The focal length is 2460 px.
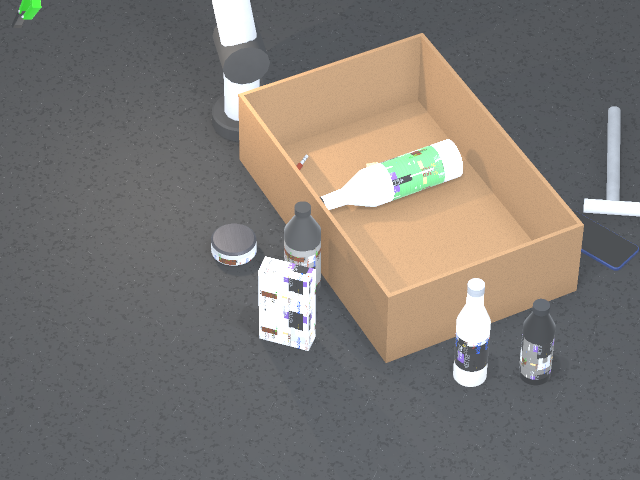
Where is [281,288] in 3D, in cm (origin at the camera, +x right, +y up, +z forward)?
(-6.8, -8.6, 434.6)

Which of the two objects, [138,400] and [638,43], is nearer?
[138,400]

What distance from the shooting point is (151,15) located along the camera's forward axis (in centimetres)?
510.4

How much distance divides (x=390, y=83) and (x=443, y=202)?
0.29m

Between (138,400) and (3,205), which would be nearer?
(138,400)

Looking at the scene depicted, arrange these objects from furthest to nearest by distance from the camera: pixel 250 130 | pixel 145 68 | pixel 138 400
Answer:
1. pixel 145 68
2. pixel 250 130
3. pixel 138 400

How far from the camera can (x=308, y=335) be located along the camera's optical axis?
4.41m

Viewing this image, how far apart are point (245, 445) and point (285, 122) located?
0.77 m

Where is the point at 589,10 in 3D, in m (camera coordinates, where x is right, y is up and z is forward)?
(0.561, 0.477, 5.124)

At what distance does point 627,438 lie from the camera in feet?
14.09

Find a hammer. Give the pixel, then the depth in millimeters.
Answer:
(612, 175), 4733 millimeters

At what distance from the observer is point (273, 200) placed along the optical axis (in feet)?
15.39

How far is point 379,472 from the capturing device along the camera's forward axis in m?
4.24

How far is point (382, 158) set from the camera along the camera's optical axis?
4.80 metres

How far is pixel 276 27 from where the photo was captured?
199.96 inches

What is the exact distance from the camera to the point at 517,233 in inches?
183.09

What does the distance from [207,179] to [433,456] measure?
0.81 metres

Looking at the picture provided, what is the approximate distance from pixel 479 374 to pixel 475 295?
19.1cm
